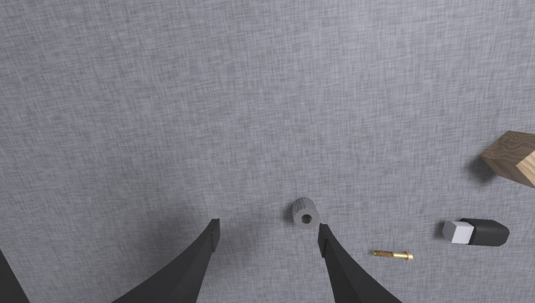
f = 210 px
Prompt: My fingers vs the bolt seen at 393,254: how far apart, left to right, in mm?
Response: Right by 138 millimetres.

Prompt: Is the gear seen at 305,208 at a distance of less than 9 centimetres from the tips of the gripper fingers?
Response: Yes.

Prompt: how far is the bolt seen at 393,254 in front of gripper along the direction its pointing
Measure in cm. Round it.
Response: 7 centimetres.

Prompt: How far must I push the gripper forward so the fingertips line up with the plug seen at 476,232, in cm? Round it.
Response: 6 centimetres.

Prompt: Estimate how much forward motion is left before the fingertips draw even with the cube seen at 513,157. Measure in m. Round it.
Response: 0.06 metres.

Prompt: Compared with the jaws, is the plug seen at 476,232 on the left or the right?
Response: Right.

